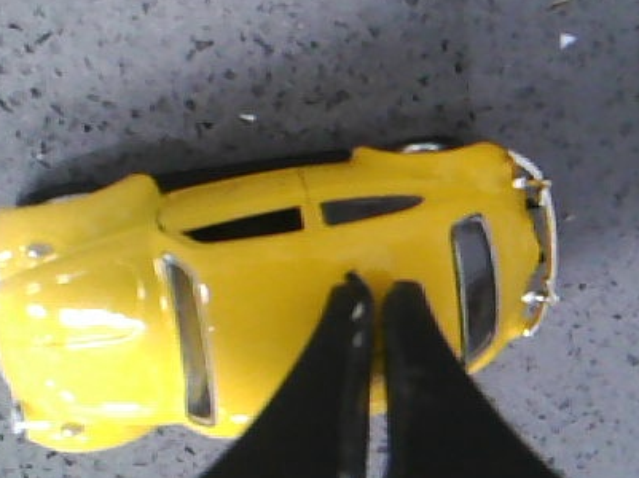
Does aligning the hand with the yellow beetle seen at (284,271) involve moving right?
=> No.
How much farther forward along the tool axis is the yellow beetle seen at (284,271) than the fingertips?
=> 0.010 metres.
